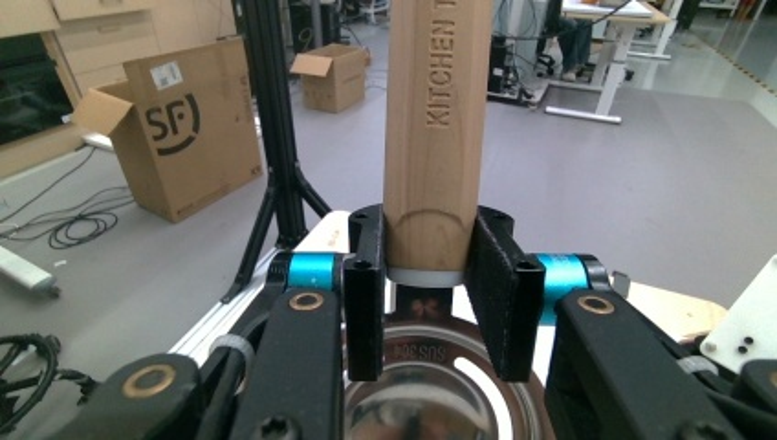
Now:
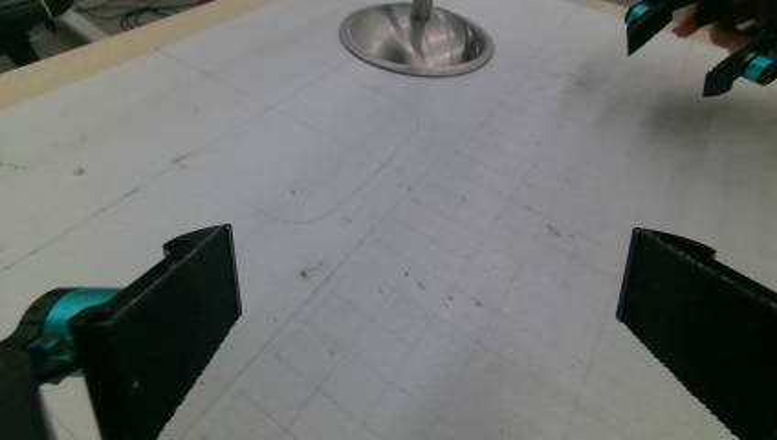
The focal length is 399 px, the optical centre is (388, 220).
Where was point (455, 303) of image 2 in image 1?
out of view
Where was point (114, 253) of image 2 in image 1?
out of view
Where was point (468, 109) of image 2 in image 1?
out of view
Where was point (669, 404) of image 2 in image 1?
out of view
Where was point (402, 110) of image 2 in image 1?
out of view
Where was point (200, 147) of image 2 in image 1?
out of view
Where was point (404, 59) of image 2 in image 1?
out of view
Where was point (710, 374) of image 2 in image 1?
on the gripper
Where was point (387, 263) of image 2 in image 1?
out of view
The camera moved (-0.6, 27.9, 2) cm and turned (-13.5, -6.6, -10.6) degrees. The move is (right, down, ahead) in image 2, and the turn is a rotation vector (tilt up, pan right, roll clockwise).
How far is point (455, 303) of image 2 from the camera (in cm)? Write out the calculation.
Same point in image 1: out of view, so can't triangulate
Depth by eye ≈ 19.8 cm
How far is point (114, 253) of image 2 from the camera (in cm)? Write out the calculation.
Same point in image 1: out of view, so can't triangulate
Depth by eye ≈ 19.9 cm
